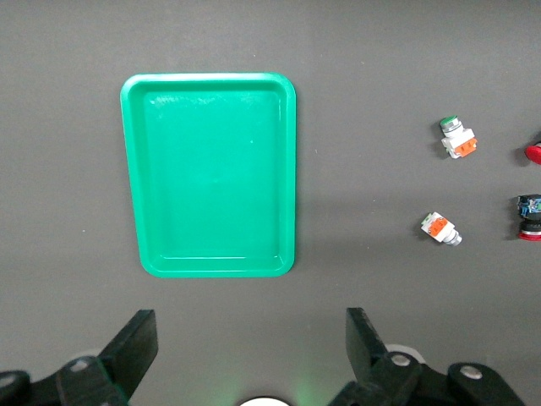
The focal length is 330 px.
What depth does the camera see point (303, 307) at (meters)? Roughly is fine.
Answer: 0.62
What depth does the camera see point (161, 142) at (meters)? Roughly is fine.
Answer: 0.53
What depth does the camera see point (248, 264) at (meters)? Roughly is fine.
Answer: 0.58
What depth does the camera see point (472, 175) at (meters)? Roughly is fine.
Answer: 0.55
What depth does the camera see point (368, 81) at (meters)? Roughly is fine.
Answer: 0.51
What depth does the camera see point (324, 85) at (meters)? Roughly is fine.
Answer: 0.51
